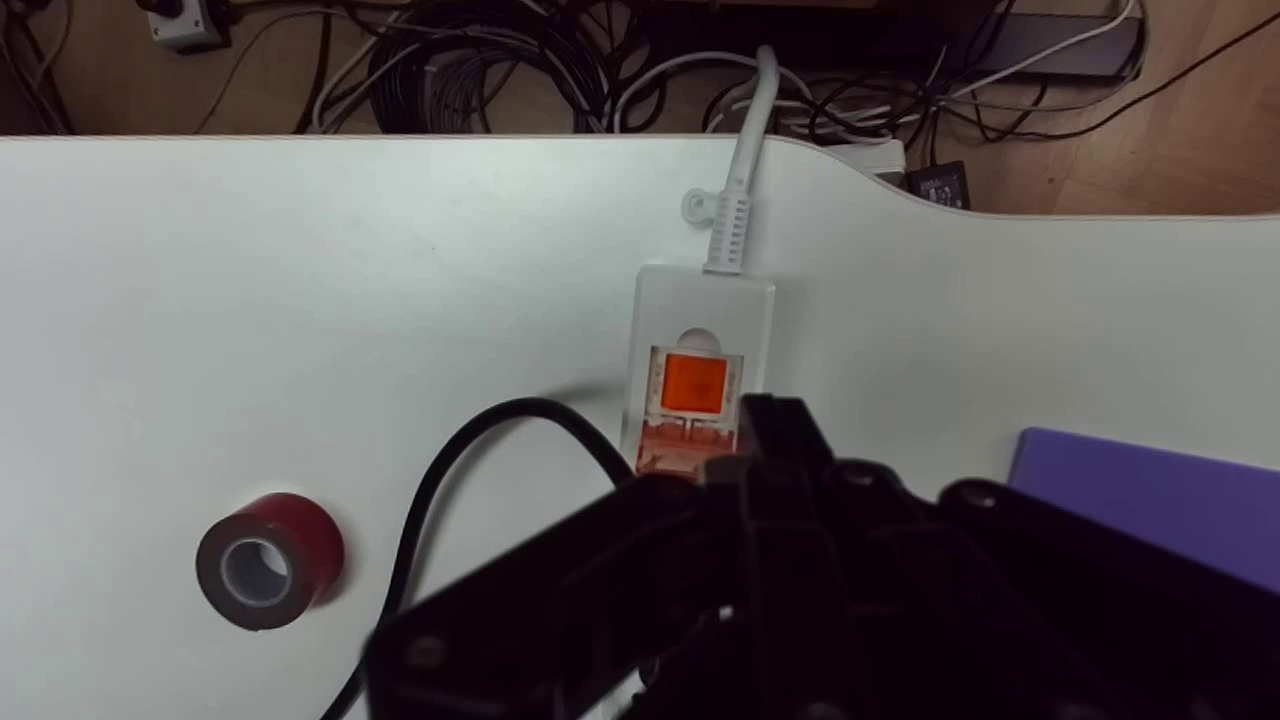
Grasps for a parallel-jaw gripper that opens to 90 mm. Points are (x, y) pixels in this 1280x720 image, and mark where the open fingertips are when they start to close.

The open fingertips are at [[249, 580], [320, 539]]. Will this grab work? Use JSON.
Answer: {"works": false, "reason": "too_narrow"}

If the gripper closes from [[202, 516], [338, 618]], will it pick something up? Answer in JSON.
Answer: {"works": true}

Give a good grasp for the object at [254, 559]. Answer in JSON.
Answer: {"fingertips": [[225, 488], [333, 616]]}

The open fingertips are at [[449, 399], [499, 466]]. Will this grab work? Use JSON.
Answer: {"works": true}

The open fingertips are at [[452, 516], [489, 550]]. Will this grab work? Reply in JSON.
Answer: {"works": false, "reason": "misses"}

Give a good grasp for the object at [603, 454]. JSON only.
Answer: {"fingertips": [[435, 416], [486, 477]]}

